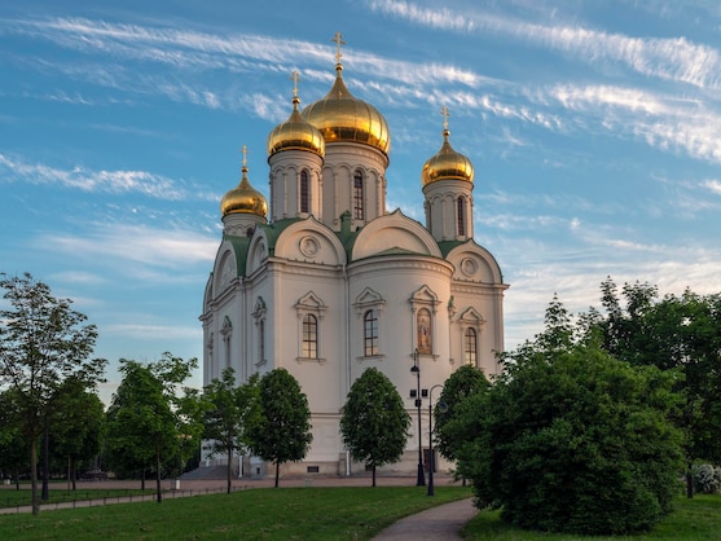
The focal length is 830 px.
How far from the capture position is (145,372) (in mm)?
29126

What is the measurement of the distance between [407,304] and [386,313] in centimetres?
123

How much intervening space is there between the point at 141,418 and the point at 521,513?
51.8ft

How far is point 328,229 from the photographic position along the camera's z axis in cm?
4745

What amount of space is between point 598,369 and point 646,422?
1.58m

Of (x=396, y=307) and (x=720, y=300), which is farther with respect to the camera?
(x=396, y=307)

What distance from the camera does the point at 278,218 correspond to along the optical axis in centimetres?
4928

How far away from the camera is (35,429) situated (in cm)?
2442

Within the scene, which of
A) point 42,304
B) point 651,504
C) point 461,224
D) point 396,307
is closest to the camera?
point 651,504

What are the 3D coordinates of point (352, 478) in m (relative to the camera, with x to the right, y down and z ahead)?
(-0.40, 10.68, 42.75)

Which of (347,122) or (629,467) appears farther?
(347,122)

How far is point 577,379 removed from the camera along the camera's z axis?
1718 cm

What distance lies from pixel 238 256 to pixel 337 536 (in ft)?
117

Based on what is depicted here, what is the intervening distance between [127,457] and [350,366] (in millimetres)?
14993

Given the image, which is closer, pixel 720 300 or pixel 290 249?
pixel 720 300

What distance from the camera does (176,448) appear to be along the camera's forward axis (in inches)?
1172

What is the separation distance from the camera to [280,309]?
148 ft

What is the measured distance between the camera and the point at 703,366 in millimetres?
24731

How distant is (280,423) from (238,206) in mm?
27019

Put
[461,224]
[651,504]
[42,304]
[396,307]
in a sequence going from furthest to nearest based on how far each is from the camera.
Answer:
[461,224] → [396,307] → [42,304] → [651,504]

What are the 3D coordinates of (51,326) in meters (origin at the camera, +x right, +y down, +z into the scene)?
(-8.92, 1.62, 23.85)

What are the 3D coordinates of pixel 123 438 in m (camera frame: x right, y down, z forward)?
(-8.35, 5.91, 29.19)

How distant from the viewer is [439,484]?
117 feet
